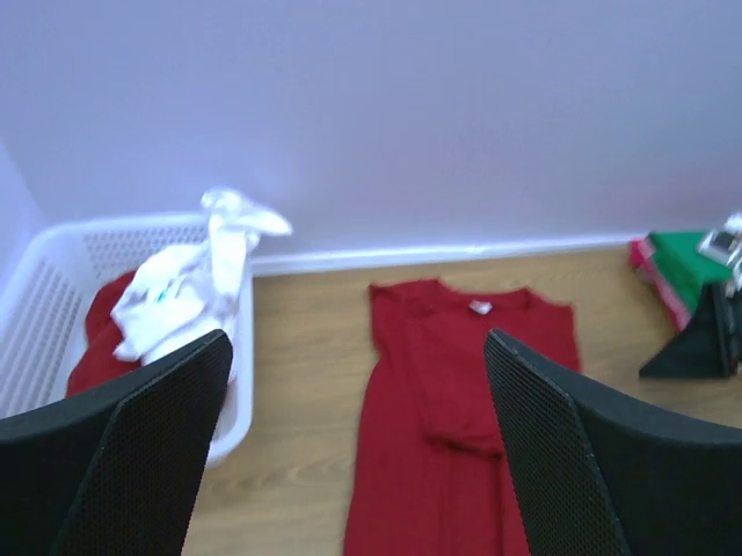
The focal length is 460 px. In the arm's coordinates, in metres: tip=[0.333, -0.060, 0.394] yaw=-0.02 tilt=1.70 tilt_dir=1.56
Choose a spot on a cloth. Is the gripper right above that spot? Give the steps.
Cloth: at (434, 495)
Spot straight below the gripper: below the picture
Offset right in the picture ≈ 0.096 m
Offset up in the picture ≈ 0.099 m
Picture right, in the arm's axes = (cos(yaw), sin(yaw)) = (cos(-0.02), sin(-0.02)) = (1.000, -0.020)
Picture up, in the arm's axes = (-sin(yaw), cos(yaw)) = (0.020, 1.000)
Move = offset right × picture right + offset up × picture up = 0.096 × (1.000, -0.020) + 0.099 × (0.020, 1.000) = (0.098, 0.097) m
Goal = tip + move = (0.333, -0.060) + (0.098, 0.097) = (0.431, 0.037) m
Length of the move = √(0.098² + 0.097²) = 0.138 m
Lined up (within 0.02 m)? 0.138 ≥ 0.02, so no
